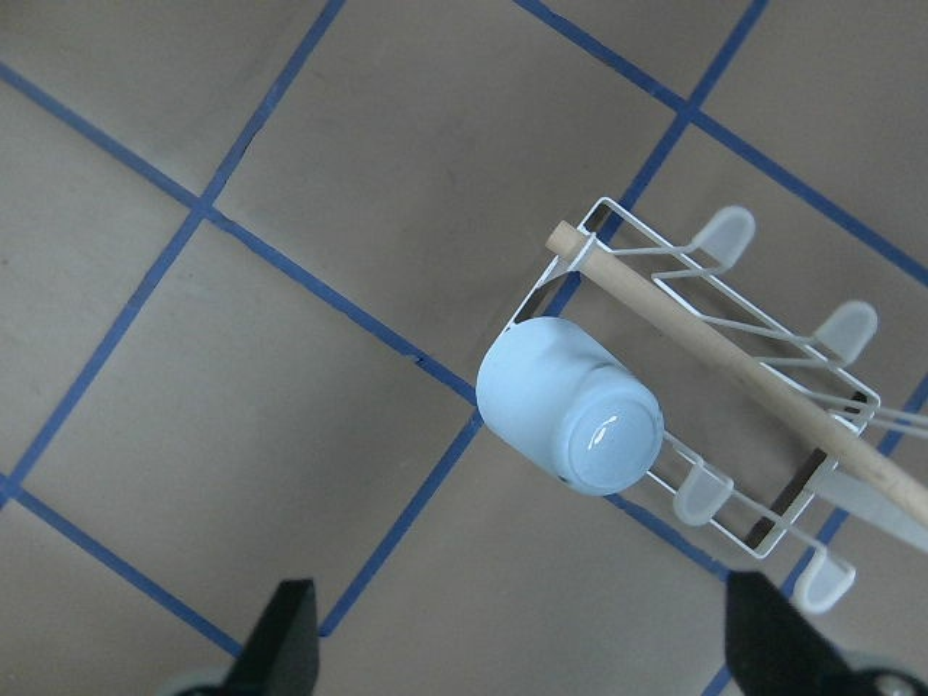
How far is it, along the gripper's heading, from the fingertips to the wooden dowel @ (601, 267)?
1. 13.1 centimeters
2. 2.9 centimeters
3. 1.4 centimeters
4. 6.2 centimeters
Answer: 1
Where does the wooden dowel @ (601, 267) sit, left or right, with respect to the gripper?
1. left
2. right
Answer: 2
